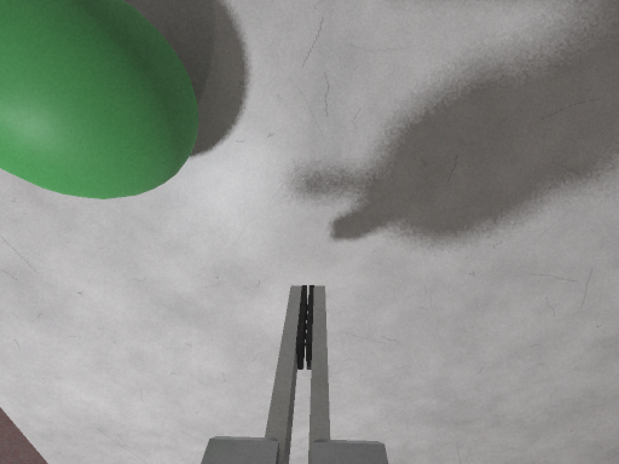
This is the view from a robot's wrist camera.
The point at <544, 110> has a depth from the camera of 12 cm.
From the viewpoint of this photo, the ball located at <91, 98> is 6 cm away.
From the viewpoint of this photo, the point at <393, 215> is 14 cm away.
